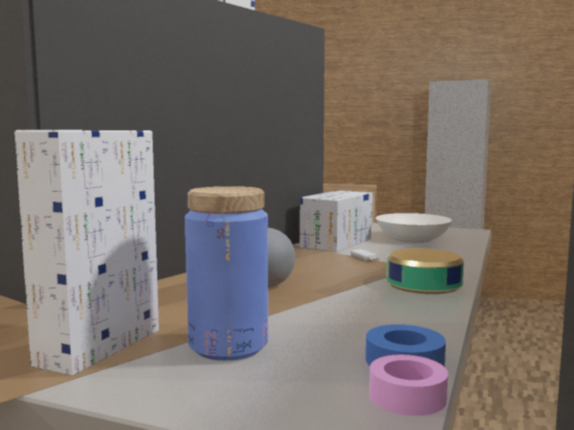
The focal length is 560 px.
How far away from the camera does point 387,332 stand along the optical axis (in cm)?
43.7

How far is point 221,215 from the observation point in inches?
16.20

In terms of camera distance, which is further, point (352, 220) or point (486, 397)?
point (486, 397)

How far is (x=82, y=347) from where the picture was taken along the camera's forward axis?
40.8 centimetres

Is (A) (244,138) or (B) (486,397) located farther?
(B) (486,397)

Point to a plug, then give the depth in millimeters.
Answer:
(364, 255), 761 millimeters

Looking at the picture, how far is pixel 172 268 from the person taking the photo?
68.1 centimetres

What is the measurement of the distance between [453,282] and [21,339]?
42.6cm

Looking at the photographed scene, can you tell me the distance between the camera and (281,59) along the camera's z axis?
0.814m

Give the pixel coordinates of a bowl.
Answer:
[413,230]

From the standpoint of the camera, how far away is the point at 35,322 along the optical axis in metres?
0.409

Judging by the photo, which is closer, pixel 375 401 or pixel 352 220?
pixel 375 401

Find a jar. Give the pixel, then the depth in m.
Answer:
[227, 271], 0.414 m

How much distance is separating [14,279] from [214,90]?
321 mm

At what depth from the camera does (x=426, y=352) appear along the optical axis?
39.8 centimetres

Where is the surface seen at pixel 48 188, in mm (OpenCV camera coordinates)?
(-164, -18, 387)

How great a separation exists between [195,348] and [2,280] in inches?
11.20

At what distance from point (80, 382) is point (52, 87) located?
29.1 cm

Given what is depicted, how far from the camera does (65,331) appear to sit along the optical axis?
398 mm

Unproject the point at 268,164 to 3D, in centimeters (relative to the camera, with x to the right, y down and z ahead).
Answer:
(-2.6, -7.3, 81.1)
